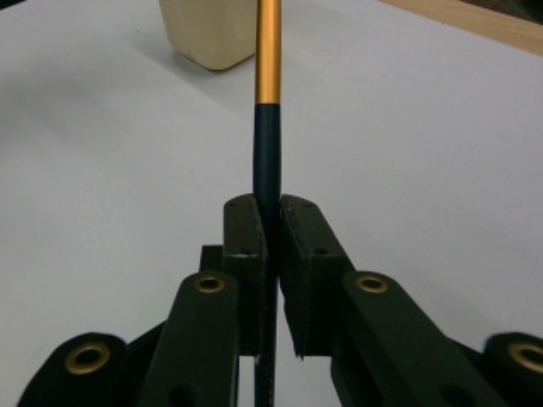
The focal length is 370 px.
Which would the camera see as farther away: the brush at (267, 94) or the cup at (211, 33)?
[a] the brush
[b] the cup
b
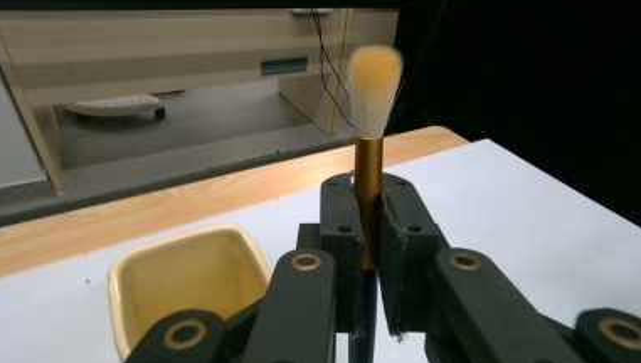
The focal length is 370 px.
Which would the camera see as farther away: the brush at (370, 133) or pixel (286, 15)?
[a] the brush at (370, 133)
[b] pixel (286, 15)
b
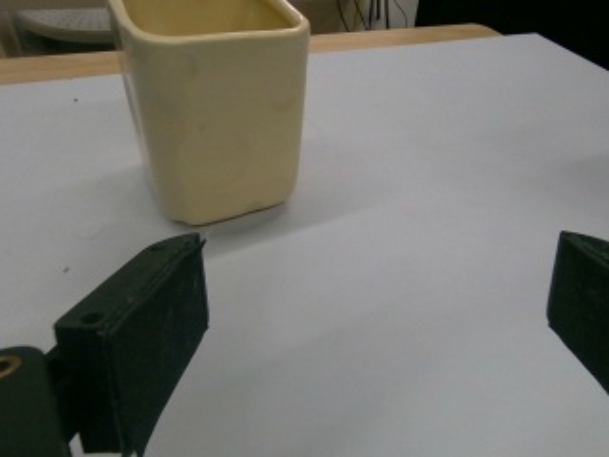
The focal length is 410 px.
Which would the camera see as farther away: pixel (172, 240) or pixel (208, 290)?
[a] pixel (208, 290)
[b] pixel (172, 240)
a
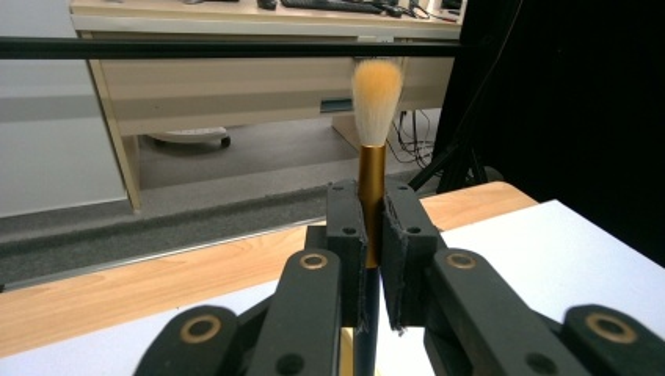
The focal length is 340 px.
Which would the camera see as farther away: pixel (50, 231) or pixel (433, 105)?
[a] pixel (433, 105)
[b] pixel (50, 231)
a
